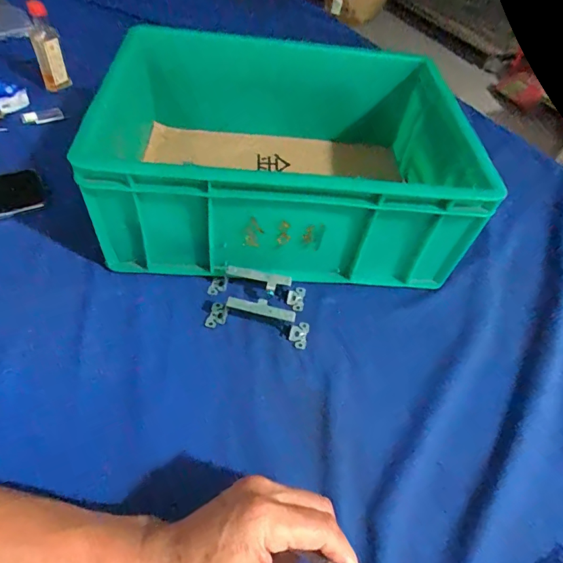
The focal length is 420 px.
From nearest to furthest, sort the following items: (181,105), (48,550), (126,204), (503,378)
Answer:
(48,550) → (126,204) → (503,378) → (181,105)

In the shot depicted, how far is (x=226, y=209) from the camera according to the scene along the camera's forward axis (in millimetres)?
400

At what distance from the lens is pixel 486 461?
1.217ft

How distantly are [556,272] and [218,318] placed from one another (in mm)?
426

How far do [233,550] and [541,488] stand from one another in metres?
0.28

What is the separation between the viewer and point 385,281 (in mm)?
490

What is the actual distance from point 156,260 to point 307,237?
16.3 cm

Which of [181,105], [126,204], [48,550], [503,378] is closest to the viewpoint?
[48,550]

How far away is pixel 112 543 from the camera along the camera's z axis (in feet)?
0.83

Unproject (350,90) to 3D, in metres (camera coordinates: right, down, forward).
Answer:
(0.098, -0.271, 0.596)

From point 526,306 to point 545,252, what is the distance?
0.11 meters

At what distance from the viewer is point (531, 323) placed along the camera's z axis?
476mm

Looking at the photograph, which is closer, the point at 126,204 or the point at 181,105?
the point at 126,204

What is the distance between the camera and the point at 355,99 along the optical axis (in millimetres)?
610

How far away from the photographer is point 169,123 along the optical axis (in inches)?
23.09

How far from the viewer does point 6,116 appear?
58.4cm

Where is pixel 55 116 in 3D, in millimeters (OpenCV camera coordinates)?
(-323, -237, 603)

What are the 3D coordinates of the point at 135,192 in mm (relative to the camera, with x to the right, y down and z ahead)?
(-127, -77, 368)

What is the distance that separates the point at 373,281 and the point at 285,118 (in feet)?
0.97

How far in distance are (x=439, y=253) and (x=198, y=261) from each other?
0.26 meters

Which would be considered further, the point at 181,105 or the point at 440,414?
the point at 181,105

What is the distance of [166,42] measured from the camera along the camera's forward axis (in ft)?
1.53

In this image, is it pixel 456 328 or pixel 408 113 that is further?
pixel 408 113
